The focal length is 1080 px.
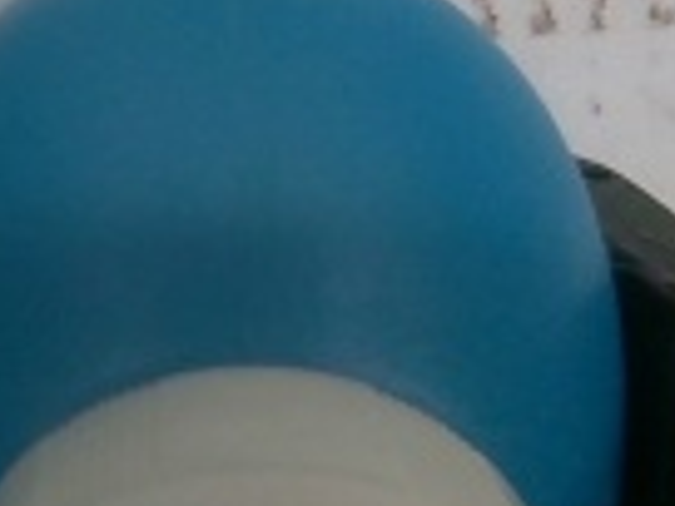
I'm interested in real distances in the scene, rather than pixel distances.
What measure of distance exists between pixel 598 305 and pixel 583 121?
0.542ft

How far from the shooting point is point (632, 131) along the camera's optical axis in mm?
248

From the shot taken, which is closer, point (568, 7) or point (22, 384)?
point (22, 384)

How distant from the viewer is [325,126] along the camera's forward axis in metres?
0.075

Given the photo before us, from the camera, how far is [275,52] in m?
0.076

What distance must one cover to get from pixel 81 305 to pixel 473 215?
28 millimetres

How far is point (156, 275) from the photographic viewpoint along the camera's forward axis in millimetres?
70

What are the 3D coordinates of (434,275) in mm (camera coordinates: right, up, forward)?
(6, -1, 76)

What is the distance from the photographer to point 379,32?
80 mm

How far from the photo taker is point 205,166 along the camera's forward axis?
0.236 ft

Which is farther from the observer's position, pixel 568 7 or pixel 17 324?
pixel 568 7

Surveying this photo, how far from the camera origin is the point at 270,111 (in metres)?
0.074

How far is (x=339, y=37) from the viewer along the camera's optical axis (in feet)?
0.257

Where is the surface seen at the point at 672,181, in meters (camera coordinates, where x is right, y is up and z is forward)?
(0.070, 0.016, 0.253)

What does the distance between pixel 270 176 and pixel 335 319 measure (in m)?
0.010
